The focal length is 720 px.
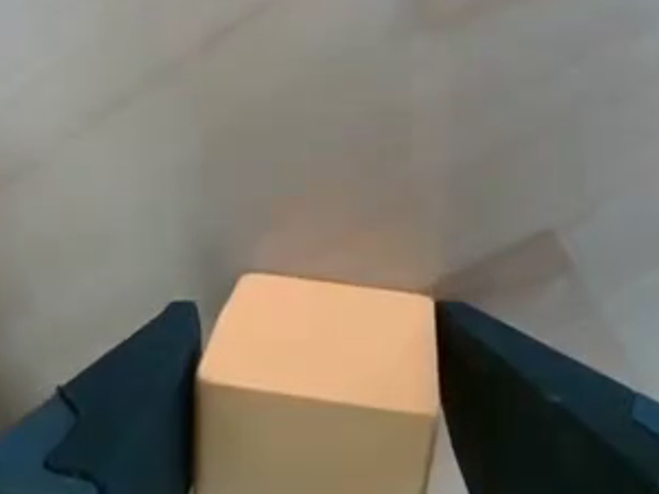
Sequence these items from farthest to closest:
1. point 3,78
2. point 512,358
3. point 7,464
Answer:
1. point 3,78
2. point 512,358
3. point 7,464

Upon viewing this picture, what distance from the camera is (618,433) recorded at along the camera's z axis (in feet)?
0.23

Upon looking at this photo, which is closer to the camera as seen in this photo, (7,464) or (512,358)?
(7,464)

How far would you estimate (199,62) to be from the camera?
0.342 ft

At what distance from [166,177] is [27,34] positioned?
3.1 centimetres

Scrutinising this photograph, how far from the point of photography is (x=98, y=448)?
0.204 feet

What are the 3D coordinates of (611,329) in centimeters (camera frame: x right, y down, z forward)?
(4.4, 1.3, 11.9)

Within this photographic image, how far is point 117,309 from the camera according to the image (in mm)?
126

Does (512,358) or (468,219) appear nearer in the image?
(512,358)

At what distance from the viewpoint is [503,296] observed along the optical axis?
0.386ft

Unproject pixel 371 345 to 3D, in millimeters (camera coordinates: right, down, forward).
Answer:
(5, 14, 102)

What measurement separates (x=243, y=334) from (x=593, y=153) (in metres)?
0.06

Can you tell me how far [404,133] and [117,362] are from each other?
0.05 m

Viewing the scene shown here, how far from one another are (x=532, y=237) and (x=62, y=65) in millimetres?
77

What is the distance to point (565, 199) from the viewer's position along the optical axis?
0.359ft

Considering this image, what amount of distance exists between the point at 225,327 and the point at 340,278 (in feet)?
0.08

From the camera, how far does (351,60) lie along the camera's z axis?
103 millimetres

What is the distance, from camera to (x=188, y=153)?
0.11 meters

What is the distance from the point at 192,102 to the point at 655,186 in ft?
0.22

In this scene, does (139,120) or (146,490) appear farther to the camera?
(139,120)

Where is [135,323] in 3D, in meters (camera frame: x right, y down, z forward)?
(-0.035, 0.014, 0.126)

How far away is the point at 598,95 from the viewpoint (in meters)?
0.10

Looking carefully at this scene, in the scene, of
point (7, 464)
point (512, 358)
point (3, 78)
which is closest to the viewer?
point (7, 464)
